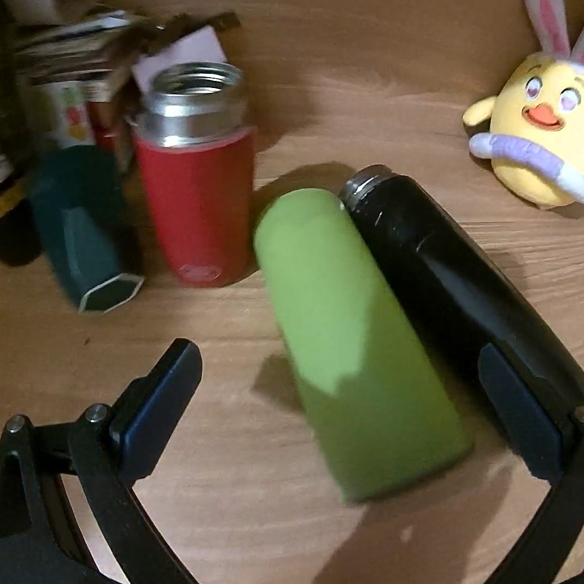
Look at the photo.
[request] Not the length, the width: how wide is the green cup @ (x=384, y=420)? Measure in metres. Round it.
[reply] 0.06
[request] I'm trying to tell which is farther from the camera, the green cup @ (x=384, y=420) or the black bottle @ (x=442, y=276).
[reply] black bottle
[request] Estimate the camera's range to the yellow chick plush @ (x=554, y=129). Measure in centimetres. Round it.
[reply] 28
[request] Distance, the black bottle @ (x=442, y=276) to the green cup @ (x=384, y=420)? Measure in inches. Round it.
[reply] 4
